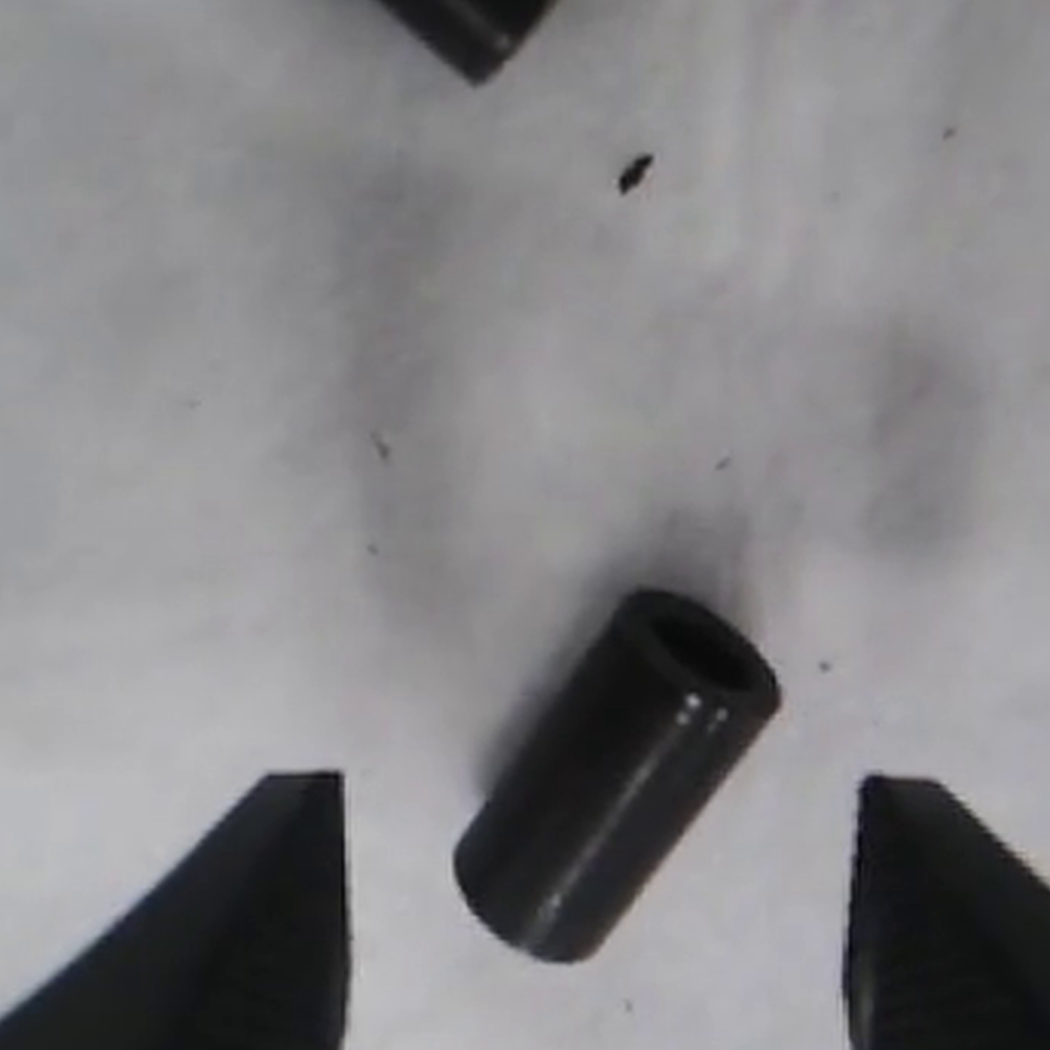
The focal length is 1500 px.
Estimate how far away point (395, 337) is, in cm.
14.0
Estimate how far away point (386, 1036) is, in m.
0.174
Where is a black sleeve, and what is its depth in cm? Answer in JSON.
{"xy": [618, 773], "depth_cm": 14.3}
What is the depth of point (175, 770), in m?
0.158
